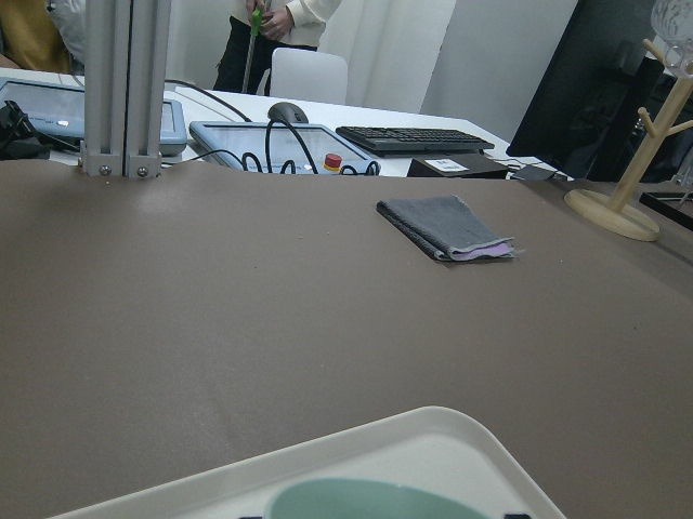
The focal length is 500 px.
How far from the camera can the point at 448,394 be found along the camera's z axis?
1.129 feet

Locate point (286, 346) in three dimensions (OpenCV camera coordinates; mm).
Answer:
(-41, 57, 342)

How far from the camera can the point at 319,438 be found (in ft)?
0.888

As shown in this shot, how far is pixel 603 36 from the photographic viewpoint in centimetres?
82.5

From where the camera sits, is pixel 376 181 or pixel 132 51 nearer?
pixel 132 51

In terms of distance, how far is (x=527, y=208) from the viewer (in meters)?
0.729

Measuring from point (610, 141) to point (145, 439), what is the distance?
1.032 metres

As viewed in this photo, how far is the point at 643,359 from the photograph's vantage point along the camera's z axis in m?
0.452

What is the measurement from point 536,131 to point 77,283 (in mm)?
763

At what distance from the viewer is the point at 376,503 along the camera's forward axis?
0.843 feet

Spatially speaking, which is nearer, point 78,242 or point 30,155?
point 78,242

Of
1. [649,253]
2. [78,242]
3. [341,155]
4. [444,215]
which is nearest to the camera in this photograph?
[78,242]

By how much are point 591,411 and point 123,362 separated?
0.323m

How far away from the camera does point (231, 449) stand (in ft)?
0.864

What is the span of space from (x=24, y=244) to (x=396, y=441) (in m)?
0.293

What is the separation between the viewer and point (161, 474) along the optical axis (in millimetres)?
242

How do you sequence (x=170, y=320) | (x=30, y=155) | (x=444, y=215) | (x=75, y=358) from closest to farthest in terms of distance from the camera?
(x=75, y=358) → (x=170, y=320) → (x=444, y=215) → (x=30, y=155)

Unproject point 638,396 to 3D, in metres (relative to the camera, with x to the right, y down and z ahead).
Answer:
(0.233, 0.107, 0.401)

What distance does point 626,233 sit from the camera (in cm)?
74.1

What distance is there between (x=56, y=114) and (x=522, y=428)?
0.802 metres

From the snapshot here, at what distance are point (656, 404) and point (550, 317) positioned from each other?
0.111m

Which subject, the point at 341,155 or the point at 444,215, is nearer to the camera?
the point at 444,215

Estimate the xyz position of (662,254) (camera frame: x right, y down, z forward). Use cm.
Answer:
(44.8, -1.1, 71.4)
